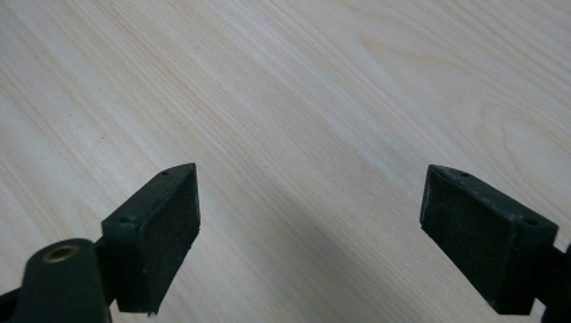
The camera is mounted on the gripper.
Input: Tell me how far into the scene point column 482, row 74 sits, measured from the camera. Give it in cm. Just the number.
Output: 16
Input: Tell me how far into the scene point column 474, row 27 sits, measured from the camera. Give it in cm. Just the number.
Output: 17
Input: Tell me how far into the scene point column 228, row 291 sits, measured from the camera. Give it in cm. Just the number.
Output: 14
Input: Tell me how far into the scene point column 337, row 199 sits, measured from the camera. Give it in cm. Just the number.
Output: 15
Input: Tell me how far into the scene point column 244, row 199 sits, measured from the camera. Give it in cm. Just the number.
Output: 15
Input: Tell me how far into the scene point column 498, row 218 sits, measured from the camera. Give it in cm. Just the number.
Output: 7
